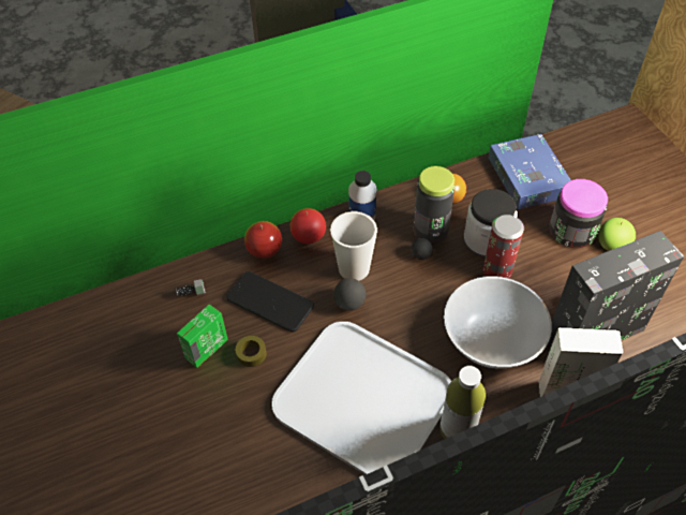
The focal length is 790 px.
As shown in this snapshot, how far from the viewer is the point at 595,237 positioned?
1.466 meters

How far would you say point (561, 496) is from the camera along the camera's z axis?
3.724 feet

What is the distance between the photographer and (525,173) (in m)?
1.533

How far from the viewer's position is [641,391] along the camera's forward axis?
91.5cm

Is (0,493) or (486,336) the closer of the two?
(0,493)

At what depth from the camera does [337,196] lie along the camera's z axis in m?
2.097

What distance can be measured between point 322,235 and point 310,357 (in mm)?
248

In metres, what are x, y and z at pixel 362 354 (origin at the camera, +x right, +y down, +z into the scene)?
(0.034, 0.164, 1.330)

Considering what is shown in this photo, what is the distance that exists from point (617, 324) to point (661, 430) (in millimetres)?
223

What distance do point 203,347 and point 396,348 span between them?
322mm

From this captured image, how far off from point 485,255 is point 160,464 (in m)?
0.671

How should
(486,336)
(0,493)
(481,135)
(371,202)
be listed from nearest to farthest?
(0,493) → (486,336) → (371,202) → (481,135)

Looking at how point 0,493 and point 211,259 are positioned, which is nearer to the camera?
point 0,493

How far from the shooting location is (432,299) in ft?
4.591

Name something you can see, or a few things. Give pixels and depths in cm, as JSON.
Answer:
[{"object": "can", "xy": [503, 247], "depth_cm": 133.5}, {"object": "box", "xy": [617, 288], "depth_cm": 116.8}, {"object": "bottle", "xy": [362, 194], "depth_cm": 144.2}]

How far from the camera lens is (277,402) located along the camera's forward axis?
1.278 metres

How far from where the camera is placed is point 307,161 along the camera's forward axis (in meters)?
1.946

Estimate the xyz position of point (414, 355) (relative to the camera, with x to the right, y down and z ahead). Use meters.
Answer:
(0.121, 0.166, 1.331)
